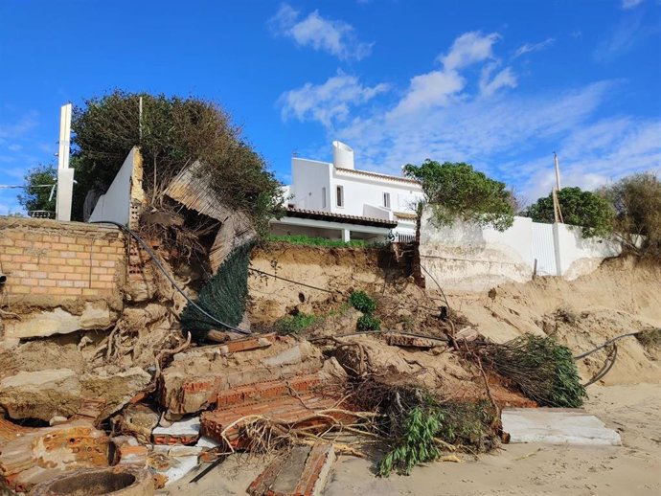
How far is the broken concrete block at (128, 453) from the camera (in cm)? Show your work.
Edge pixels: (114, 452), (149, 452)
True span ≈ 30.6 cm
Span in pixels = 149 − 114 = 35 px
Focal length ≈ 470 px
Distance from the camera = focal length × true span ÷ span in pixels = 470 × 30.6 ÷ 35 = 410.9 cm
